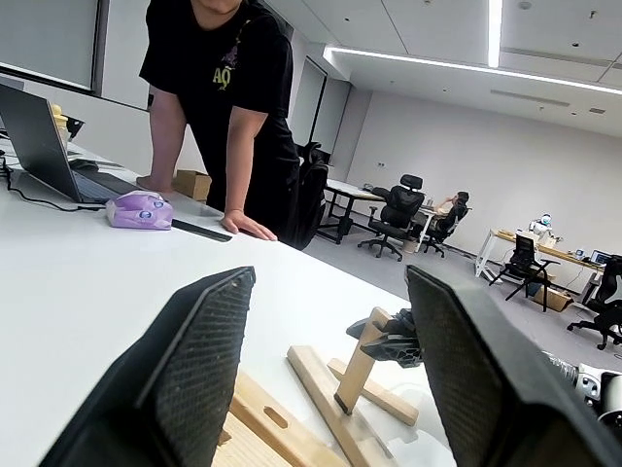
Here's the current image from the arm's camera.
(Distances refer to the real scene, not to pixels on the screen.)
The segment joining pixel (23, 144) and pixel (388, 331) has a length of 1.01 m.
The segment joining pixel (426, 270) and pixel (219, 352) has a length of 0.06 m.
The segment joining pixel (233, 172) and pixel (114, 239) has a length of 0.38 m.
